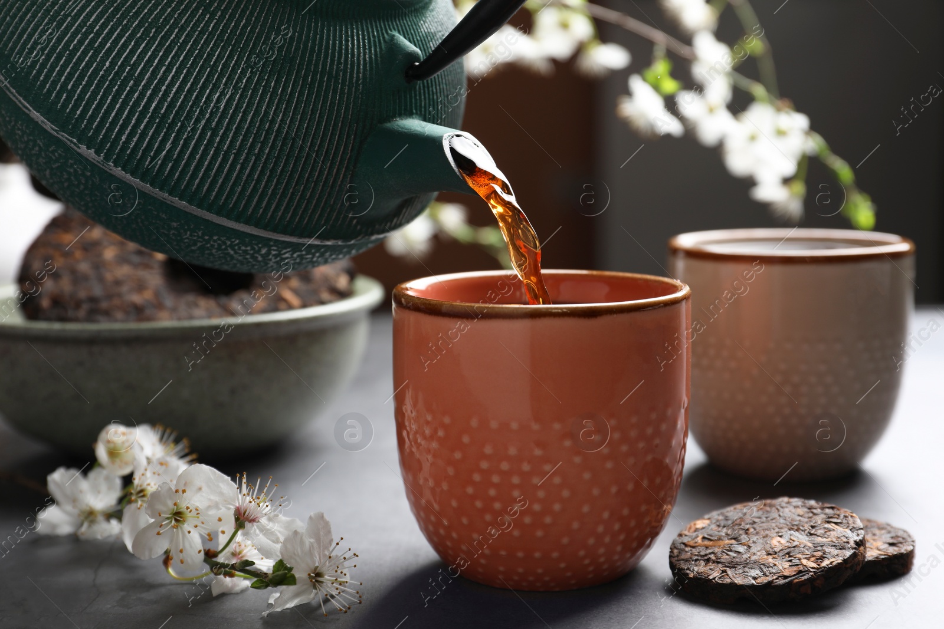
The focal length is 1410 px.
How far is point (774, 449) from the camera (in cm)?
43.8
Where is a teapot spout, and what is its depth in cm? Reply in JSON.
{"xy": [408, 164], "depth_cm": 35.7}
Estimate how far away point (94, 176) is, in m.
0.359
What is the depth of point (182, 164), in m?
0.352
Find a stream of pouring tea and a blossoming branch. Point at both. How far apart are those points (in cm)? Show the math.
Stream of pouring tea: pixel (504, 213), depth ≈ 36.6 cm
Blossoming branch: pixel (199, 523), depth ≈ 37.1 cm
Difference across the image ≈ 11.4 cm
Depth difference = 37.1 - 36.6 = 0.5 cm
Total distance = √(difference across the image² + depth difference²) = √(11.4² + 0.5²) = 11.4 cm
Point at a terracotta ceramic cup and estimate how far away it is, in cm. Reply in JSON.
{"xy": [541, 421], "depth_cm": 34.6}
